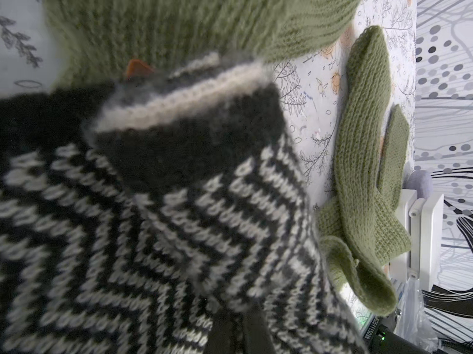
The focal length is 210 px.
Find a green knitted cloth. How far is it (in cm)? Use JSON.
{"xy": [363, 233], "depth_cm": 21.0}
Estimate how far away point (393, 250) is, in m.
0.279
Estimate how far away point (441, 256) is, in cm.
48.9
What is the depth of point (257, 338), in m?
0.065
